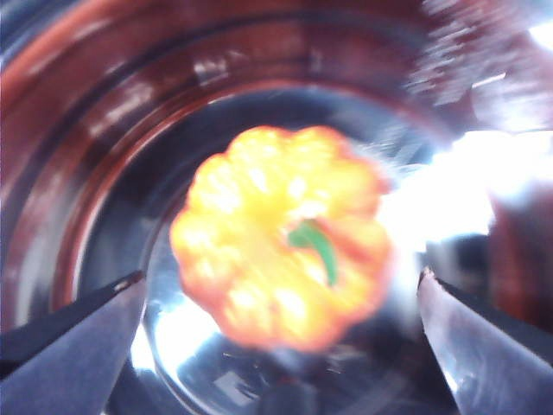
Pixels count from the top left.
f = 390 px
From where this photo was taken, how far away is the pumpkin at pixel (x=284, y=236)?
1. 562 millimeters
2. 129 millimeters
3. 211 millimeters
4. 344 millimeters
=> 2.
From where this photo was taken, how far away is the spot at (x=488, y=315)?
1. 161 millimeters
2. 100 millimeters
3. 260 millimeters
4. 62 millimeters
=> 2.
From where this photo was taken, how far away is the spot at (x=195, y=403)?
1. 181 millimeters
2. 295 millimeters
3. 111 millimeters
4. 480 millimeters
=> 1.
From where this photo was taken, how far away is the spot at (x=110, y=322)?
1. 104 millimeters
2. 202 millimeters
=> 1.
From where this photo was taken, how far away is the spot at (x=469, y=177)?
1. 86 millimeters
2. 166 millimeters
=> 2.
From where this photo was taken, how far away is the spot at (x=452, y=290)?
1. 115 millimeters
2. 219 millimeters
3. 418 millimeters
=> 1.
